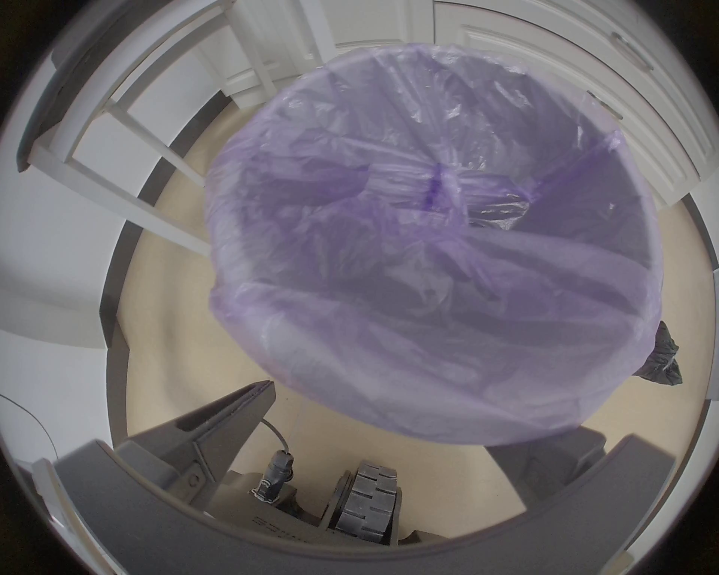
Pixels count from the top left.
Input: Which is farther away in this picture, pixel 453,456 or pixel 331,456?
Output: Pixel 331,456
Input: Estimate depth: pixel 240,365.
Output: Approximately 32.0cm
Input: Which object has the greater depth, pixel 218,333 or pixel 324,424?
Output: Pixel 218,333
Input: How far does the camera sit from pixel 374,438?
Output: Approximately 24.7cm
Input: Distance, pixel 453,456 to pixel 240,365?
Output: Approximately 39.6cm
